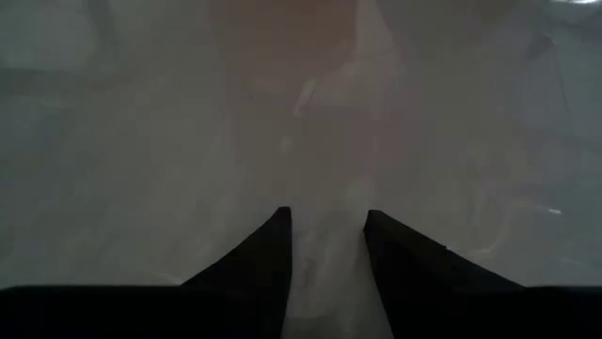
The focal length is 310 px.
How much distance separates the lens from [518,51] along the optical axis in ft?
0.504

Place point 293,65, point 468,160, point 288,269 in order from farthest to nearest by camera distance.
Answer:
1. point 293,65
2. point 468,160
3. point 288,269

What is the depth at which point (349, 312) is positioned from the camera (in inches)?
3.84

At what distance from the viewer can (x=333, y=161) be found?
119 millimetres

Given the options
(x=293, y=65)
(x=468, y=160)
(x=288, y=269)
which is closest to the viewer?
(x=288, y=269)

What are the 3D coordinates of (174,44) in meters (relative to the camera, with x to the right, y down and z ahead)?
(-0.061, -0.060, 0.144)

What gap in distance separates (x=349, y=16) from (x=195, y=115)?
9.5 cm

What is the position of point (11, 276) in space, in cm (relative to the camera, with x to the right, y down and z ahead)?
(-9.4, 3.4, 9.8)

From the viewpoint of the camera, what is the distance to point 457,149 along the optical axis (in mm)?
123

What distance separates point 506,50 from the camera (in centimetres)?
15.4

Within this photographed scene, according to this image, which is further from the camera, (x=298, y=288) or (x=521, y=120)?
(x=521, y=120)

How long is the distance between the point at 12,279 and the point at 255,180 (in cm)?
8.3

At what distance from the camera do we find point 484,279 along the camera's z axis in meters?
0.060

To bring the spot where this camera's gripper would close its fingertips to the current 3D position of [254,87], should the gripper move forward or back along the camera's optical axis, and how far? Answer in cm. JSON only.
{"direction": "forward", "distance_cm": 2.6}

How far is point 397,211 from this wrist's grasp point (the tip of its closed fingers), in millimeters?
24

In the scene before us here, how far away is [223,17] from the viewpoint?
6.10 inches

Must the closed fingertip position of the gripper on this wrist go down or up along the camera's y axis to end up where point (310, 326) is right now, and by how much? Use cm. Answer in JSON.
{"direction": "down", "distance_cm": 3.0}

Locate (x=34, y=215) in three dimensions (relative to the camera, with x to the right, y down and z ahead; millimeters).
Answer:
(-93, 15, 105)

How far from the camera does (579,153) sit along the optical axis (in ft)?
0.409

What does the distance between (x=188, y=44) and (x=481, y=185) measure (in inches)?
5.57

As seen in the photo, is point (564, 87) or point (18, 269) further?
point (564, 87)

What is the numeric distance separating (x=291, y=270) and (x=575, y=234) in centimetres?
10.2

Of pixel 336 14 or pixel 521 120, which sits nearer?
pixel 521 120

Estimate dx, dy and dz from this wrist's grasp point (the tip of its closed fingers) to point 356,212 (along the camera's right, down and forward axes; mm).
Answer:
(9, -4, 1)

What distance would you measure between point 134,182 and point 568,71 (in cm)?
20.3

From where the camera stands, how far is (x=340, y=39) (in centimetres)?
15.1
